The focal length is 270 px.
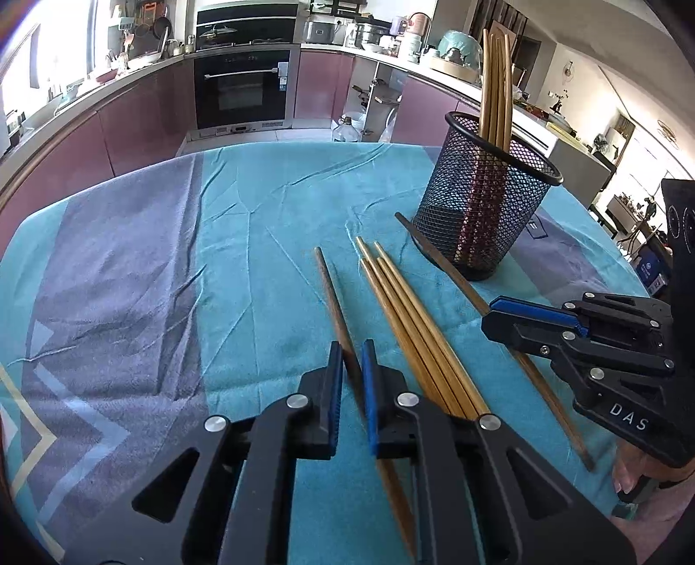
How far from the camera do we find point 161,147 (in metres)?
1.162

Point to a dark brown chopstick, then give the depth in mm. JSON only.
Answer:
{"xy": [332, 296], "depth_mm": 151}

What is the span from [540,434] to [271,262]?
203mm

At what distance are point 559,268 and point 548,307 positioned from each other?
157mm

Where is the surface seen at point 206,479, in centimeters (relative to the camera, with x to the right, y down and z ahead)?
(-3.4, 4.6, 4.2)

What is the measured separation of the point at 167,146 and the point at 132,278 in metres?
1.754

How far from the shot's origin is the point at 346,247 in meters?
0.180

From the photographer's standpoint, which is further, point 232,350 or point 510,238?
point 510,238

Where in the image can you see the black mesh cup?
(482,204)

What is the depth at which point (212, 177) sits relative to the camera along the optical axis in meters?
0.201

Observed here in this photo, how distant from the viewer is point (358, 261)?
17.4 cm

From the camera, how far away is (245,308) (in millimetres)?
138

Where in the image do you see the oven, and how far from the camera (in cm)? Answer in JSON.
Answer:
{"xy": [241, 87], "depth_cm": 155.8}

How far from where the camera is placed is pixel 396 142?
1.236 meters

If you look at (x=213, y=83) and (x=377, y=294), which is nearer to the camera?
(x=377, y=294)

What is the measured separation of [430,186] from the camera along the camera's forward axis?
176 mm

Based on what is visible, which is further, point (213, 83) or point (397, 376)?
point (213, 83)

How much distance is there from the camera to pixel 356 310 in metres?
0.151

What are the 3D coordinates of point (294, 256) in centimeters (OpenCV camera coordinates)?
(-3.5, -1.5, 16.8)

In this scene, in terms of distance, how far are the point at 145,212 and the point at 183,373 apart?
0.485ft
